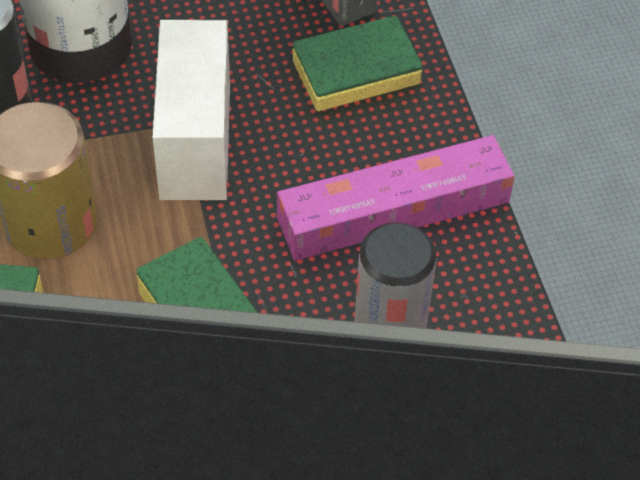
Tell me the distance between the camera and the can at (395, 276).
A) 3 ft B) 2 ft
A)
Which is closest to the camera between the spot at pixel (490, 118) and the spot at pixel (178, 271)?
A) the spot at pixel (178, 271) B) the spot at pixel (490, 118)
A)
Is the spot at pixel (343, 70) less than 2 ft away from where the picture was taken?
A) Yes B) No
B)
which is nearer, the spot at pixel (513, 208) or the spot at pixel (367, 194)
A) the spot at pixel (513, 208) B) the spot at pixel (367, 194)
B)
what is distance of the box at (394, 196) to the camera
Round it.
4 ft.
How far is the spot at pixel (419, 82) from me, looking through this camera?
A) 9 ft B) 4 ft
B)
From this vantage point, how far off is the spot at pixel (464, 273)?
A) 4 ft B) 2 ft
A)
